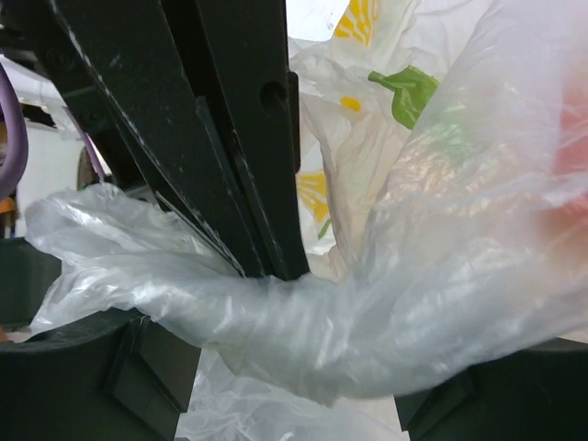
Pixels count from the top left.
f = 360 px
- Depth estimate for the spot at 187,155, please. A rough figure will do.
- Roughly 9cm from the viewpoint.
- Estimate, in the real 3D scene, the distance from the spot at 279,356 to the spot at 177,34. A rough figure will do.
- Straight line: 8cm.
- How far does the camera sit from the spot at 236,89? A rough figure will do.
- It's roughly 9cm from the lens.
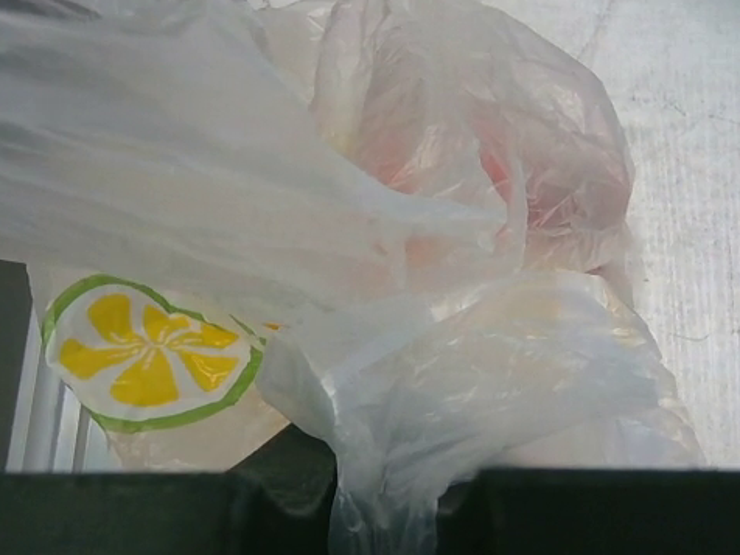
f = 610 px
- Depth estimate for the spot at 639,69, please. A rough figure will do.
- Roughly 36cm from the viewpoint.
- Estimate, in the real 3D scene, the distance from the spot at 672,274 to the spot at 575,53. A rough figure will do.
- Straight line: 15cm.
- How far does the camera sit from the spot at 575,53? A rough figure will do.
- It's roughly 37cm from the lens.
